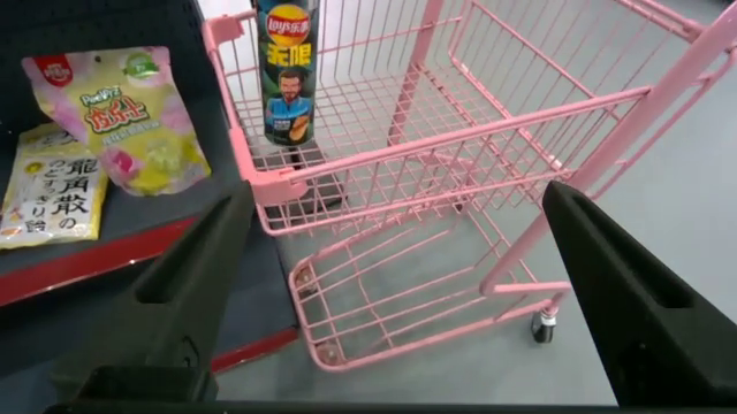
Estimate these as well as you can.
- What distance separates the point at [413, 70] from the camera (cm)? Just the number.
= 70.0
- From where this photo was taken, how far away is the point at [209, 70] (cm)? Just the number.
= 70.1
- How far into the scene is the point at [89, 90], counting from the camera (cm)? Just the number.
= 47.4
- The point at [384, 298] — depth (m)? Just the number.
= 0.966
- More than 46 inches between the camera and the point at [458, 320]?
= No.
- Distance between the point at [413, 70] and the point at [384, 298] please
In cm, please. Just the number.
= 55.8
